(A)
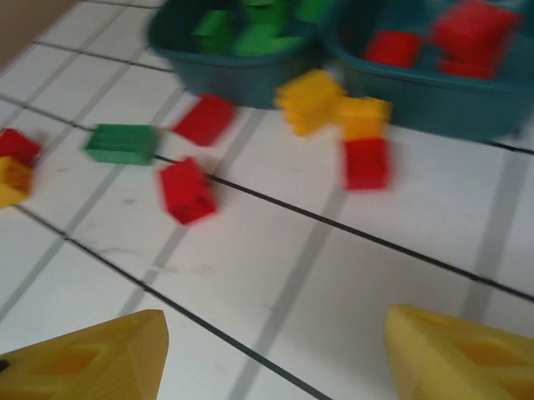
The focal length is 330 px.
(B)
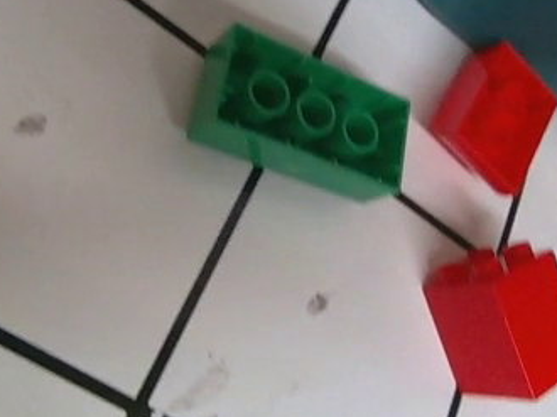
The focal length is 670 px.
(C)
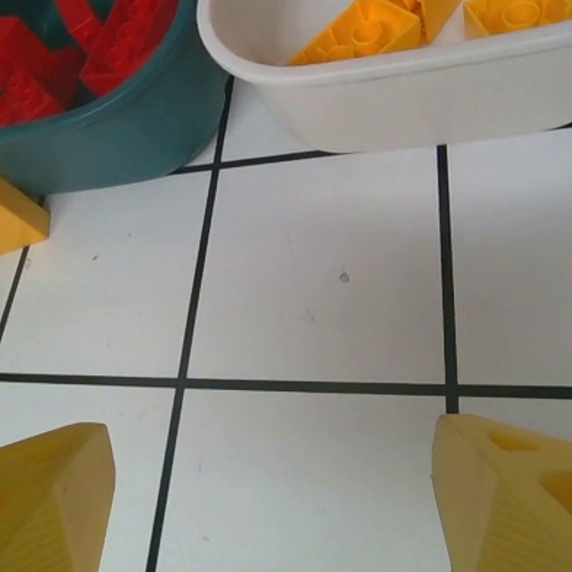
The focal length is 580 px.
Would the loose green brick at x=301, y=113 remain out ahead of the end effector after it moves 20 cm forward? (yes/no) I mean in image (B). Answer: no
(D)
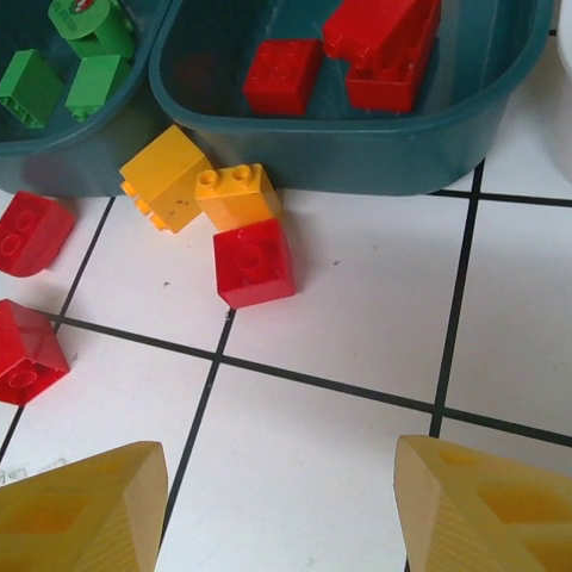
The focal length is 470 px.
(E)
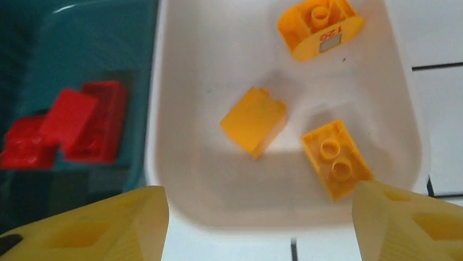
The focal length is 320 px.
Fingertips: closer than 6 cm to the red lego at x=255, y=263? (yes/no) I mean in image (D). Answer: no
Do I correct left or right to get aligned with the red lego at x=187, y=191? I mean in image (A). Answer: Compared with the jaws, the red lego at x=187, y=191 is off to the left.
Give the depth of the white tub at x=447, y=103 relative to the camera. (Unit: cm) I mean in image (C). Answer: The estimated depth of the white tub at x=447, y=103 from the camera is 19.2 cm.
